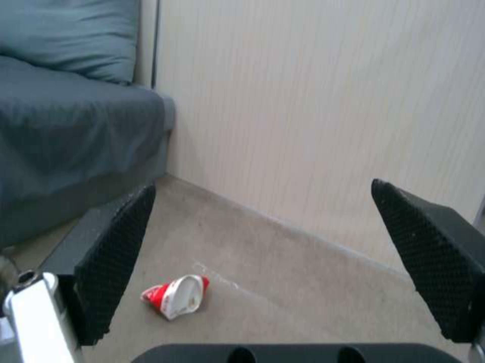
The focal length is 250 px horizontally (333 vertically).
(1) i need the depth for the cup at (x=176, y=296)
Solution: Around 55.7 cm.
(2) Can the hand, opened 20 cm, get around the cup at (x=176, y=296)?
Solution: Yes.
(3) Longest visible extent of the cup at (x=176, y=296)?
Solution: Approximately 13.4 cm.
